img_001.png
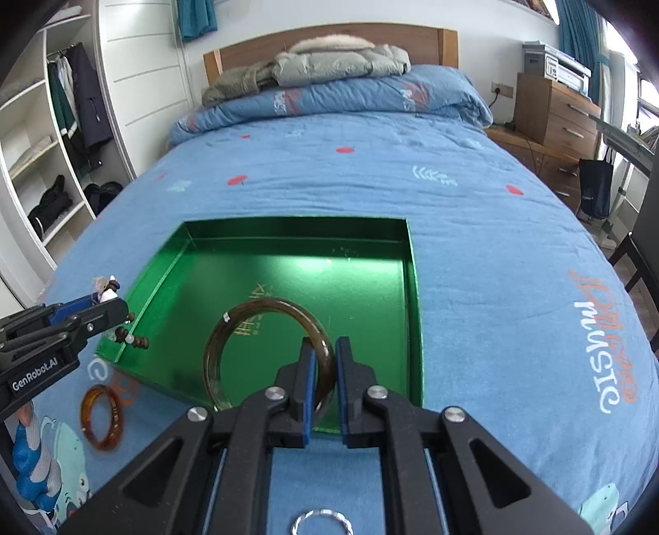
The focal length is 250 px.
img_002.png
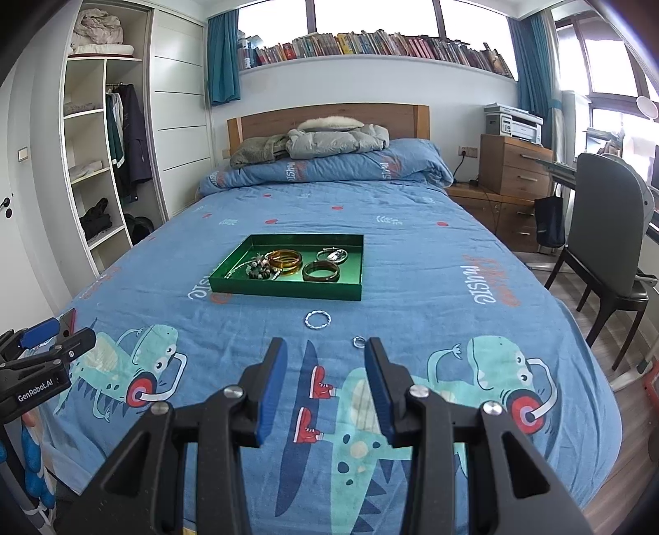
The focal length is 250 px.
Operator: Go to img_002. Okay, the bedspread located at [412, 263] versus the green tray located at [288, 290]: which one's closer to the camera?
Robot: The green tray.
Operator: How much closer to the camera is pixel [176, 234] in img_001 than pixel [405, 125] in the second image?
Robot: 124.6 centimeters.
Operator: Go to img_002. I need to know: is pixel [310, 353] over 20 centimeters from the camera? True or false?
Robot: True.
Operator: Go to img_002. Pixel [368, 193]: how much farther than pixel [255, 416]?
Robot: 104.3 centimeters.
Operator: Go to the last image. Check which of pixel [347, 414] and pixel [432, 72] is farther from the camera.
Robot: Pixel [432, 72].
